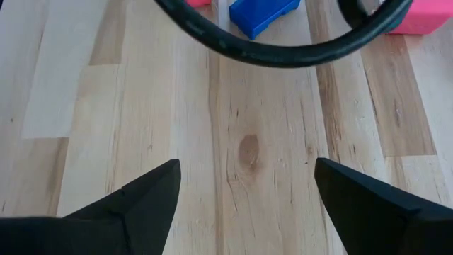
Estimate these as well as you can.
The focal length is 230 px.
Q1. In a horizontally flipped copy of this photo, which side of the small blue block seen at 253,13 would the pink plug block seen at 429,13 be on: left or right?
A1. Left

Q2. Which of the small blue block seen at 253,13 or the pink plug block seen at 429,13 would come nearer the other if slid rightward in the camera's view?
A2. The small blue block

